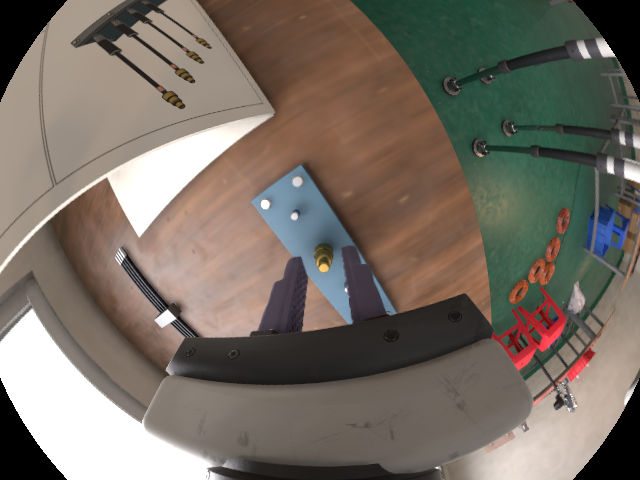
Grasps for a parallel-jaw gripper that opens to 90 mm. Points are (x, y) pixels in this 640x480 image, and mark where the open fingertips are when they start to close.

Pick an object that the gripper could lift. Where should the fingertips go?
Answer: [[158, 303], [179, 324]]

